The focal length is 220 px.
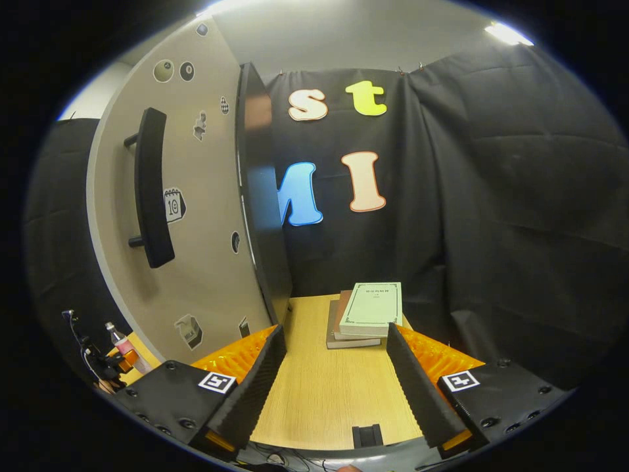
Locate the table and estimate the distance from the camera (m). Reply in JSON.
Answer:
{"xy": [327, 400], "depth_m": 0.325}

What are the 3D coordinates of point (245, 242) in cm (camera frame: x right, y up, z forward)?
(-13.5, -1.5, 39.5)

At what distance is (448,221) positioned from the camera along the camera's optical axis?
2.181 ft

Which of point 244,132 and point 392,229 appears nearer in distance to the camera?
point 244,132

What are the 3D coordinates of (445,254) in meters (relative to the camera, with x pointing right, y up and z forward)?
(0.506, -0.078, 0.703)

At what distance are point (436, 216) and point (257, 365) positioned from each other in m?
0.839

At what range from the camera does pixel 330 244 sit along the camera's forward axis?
0.841 metres

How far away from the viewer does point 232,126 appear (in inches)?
13.26

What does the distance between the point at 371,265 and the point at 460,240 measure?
0.384 m

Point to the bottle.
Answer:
[120, 340]

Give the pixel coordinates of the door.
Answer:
[202,229]

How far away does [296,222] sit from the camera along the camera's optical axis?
82.7 cm

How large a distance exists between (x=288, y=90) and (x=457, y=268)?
3.600 feet

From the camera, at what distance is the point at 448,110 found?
562 millimetres

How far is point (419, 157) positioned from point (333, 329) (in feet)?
2.647

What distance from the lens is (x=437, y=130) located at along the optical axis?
64.1 cm

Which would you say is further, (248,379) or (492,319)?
(492,319)

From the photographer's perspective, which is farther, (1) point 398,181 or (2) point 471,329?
(1) point 398,181

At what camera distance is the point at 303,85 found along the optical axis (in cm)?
72.6

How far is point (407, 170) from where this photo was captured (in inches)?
30.30
